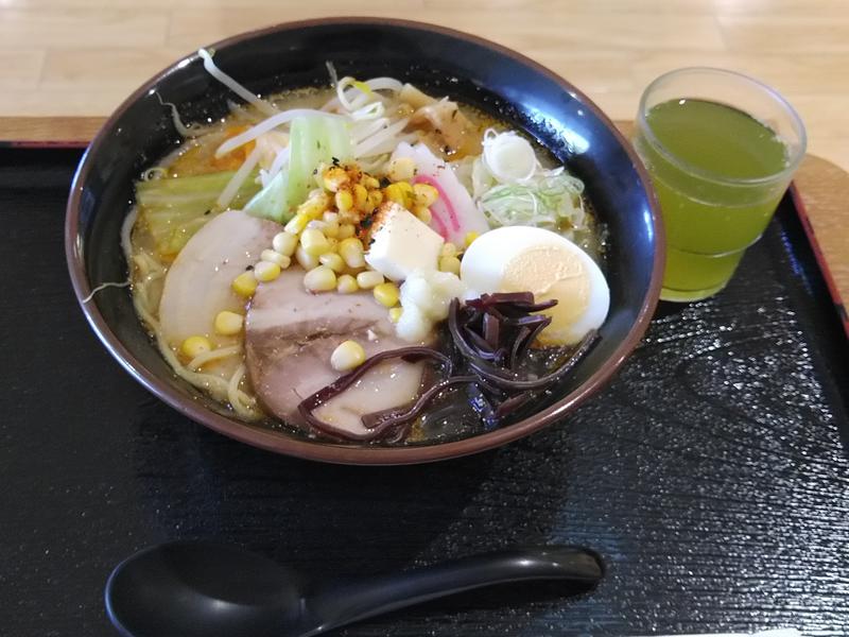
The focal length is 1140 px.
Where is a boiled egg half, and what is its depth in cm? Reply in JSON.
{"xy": [540, 277], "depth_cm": 39.5}
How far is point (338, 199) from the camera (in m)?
0.40
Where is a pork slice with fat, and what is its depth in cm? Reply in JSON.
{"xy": [309, 348], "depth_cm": 38.4}
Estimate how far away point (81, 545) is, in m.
0.35
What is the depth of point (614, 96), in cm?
53.7
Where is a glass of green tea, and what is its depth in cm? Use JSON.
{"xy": [714, 170], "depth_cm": 42.9}
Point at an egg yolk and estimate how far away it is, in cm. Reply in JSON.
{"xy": [551, 285], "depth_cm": 39.4}
